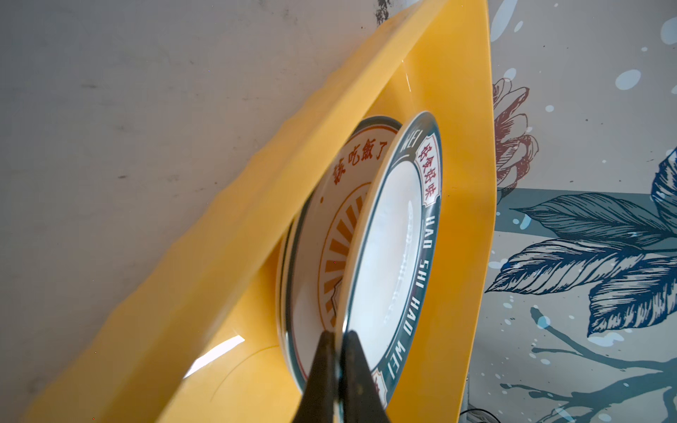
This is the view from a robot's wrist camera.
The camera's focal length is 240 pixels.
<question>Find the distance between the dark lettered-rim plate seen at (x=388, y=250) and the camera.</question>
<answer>About 16.9 cm.</answer>
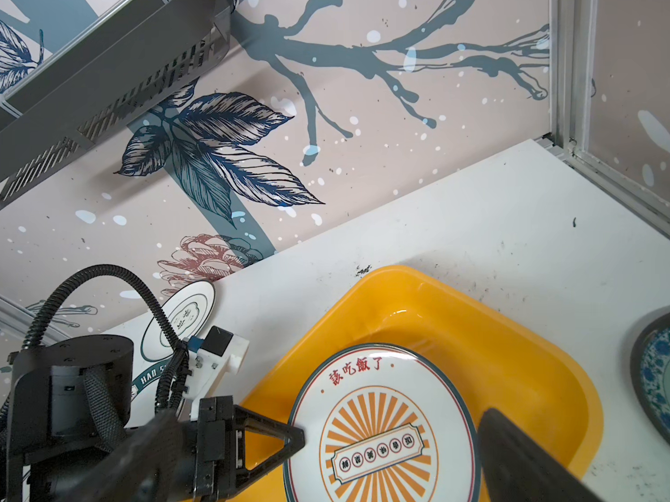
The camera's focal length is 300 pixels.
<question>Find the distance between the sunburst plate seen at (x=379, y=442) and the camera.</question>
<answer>About 29.2 cm.</answer>
